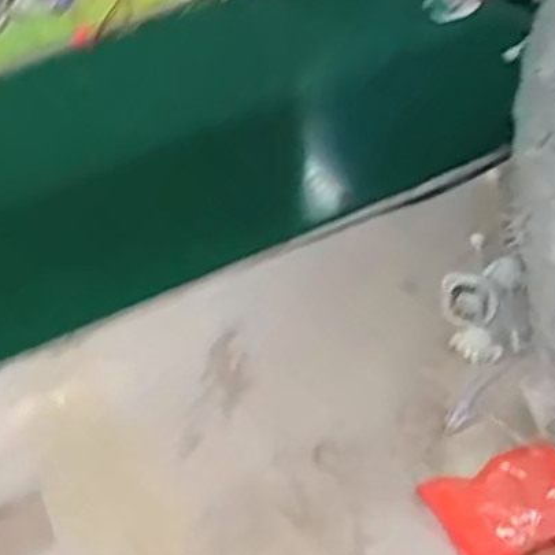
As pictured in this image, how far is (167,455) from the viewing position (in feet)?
2.322

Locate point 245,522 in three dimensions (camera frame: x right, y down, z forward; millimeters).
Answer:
(-27, 199, 676)

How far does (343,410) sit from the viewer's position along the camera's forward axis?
0.745 m

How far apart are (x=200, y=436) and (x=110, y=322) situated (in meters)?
0.138

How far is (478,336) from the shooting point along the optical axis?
2.503 ft

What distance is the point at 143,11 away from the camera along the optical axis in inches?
42.44

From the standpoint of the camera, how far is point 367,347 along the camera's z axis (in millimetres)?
783

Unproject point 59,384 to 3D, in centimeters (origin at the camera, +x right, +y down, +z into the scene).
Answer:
(-19.3, 9.5, 71.7)

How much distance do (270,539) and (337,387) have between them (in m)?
0.155

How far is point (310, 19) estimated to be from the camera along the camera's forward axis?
115.2 cm

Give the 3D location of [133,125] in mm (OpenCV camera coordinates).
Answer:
(-202, -213, 1146)

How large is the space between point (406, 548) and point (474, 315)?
0.233 meters

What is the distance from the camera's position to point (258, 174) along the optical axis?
1149mm

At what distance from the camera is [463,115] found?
1.165 meters

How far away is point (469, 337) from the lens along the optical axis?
2.508 ft

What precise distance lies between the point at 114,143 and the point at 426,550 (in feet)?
2.380

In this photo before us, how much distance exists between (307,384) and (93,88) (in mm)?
586

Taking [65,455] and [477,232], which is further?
[477,232]

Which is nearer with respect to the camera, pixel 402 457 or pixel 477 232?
pixel 402 457

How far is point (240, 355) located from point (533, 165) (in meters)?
0.291
